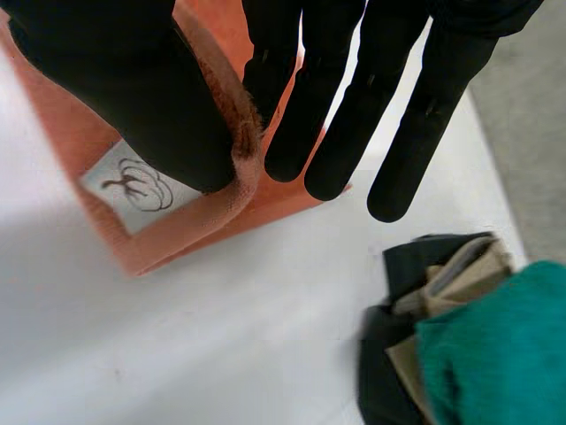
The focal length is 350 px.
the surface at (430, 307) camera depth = 297 mm
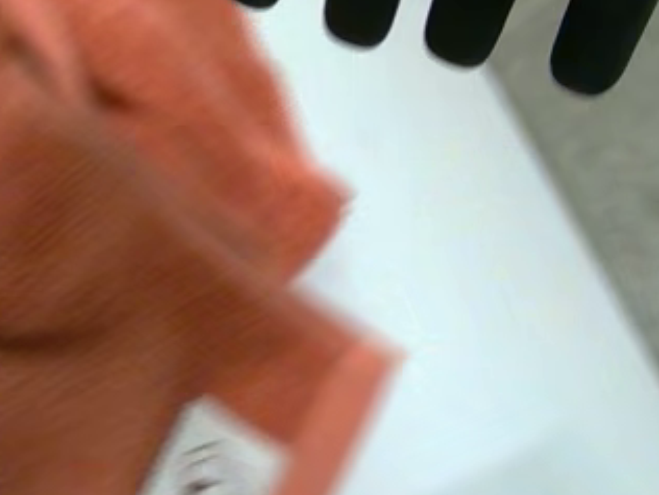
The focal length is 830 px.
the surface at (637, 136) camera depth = 634 mm
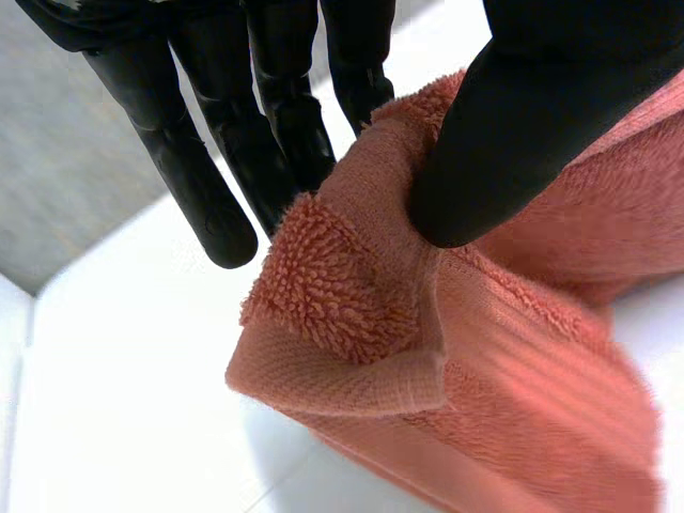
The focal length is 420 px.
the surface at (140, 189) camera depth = 676 mm
